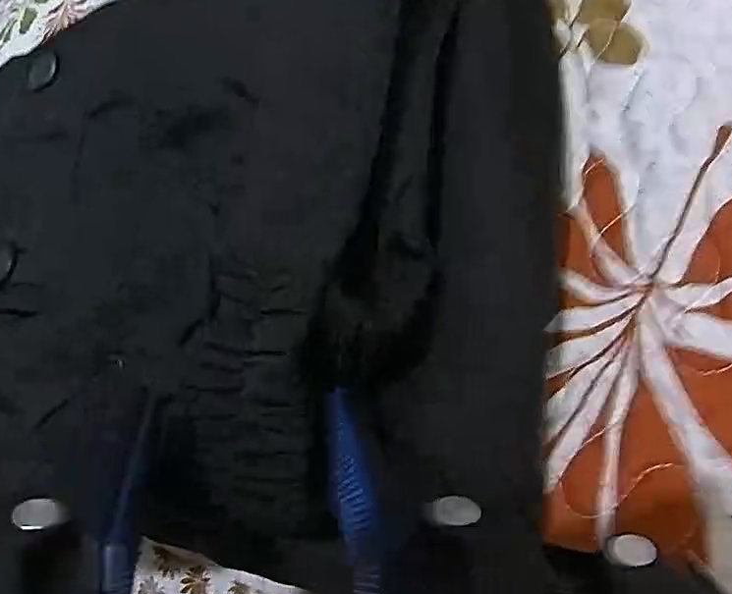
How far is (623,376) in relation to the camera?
0.155 m

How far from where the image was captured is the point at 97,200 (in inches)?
7.36

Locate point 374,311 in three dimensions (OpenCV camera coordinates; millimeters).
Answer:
(2, 3, 136)

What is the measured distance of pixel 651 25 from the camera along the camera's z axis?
0.606 ft

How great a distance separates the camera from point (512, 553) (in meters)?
0.077

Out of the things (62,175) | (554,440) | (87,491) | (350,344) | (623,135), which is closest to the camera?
(87,491)

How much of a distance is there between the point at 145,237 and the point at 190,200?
0.019m

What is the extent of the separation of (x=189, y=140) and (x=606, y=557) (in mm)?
159

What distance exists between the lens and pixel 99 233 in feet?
0.599

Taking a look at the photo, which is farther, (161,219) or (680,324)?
(161,219)

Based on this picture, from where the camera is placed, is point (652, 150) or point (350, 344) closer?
point (350, 344)

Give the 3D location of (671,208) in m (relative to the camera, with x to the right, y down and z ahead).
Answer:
(0.092, -0.024, 0.162)

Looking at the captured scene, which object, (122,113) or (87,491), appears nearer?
(87,491)

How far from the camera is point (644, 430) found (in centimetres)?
14.6

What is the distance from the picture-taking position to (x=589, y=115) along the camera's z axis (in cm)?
18.7

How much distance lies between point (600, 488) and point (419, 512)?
85 mm

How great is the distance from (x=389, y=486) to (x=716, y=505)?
0.097 metres

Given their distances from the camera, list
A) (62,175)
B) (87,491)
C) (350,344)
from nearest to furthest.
(87,491), (350,344), (62,175)

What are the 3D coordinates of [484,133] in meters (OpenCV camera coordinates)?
(0.032, -0.042, 0.152)

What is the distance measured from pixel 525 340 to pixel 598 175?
6.9cm

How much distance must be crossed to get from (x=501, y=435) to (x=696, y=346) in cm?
6.1

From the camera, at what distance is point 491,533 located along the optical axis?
0.081 m

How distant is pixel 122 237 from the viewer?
0.178m
